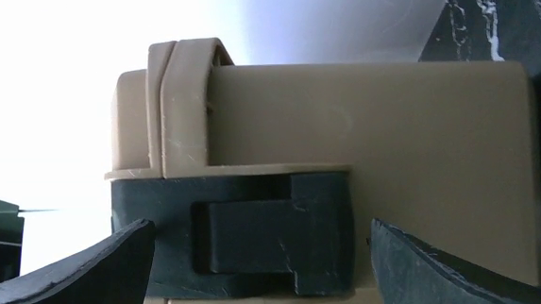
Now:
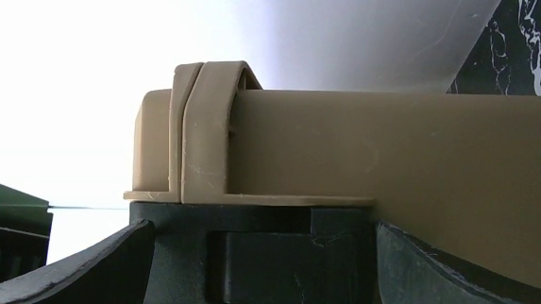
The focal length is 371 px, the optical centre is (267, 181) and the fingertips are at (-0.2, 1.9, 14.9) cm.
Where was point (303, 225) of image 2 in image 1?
[284, 191]
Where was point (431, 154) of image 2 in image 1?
[400, 116]
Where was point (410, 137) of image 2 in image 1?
[380, 102]
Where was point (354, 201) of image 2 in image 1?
[331, 166]
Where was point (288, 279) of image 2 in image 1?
[273, 245]
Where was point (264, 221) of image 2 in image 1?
[246, 190]
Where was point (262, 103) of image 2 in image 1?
[237, 78]
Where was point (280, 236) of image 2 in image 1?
[263, 204]
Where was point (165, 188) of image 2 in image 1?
[146, 164]
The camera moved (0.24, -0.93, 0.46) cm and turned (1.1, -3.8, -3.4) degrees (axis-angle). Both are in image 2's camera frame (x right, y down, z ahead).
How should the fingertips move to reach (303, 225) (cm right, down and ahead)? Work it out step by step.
In image 1: (284, 191)
Lens distortion: small
Corrected for the turn = (284, 191) rotated by (-1.1, 3.8, 3.4) degrees = (308, 200)
Shift in y = 200 - 225 = -25 px
Pixels from centre = 200 - 181 = 19 px
Depth = (focal length × move down - pixels from centre × move ahead) / shift = (371 × (-0.93) - 19 × 0.46) / (-25) = (-345.03 - 8.74) / (-25) = -353.77 / (-25) = 14.2 cm
Right of the camera = (x - centre x) × depth / focal length = (303 - 267) × 14.2 / 371 = 1.4 cm
Down from the camera = (y - centre y) × depth / focal length = (225 - 181) × 14.2 / 371 = 1.7 cm
Offset = (right, down, depth) - fingertips = (1.4, 1.7, 14.2) - (-0.2, 1.9, 14.9) = (1.6, -0.2, -0.7) cm
Between the fingers? yes
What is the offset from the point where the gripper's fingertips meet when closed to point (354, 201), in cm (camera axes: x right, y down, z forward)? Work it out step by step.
In image 1: (331, 166)
Lens distortion: small
Corrected for the turn = (331, 166) rotated by (-1.1, 3.8, 3.4) degrees = (357, 178)
Shift in y = 178 - 201 = -23 px
Pixels from centre = 178 - 181 = -3 px
Depth = (focal length × move down - pixels from centre × move ahead) / shift = (371 × (-0.93) - (-3) × 0.46) / (-23) = (-345.03 - (-1.38)) / (-23) = -343.65 / (-23) = 14.9 cm
Right of the camera = (x - centre x) × depth / focal length = (354 - 267) × 14.9 / 371 = 3.5 cm
Down from the camera = (y - centre y) × depth / focal length = (201 - 181) × 14.9 / 371 = 0.8 cm
Offset = (right, down, depth) - fingertips = (3.5, 0.8, 14.9) - (-0.2, 1.9, 14.9) = (3.7, -1.1, 0.0) cm
Between the fingers? maybe
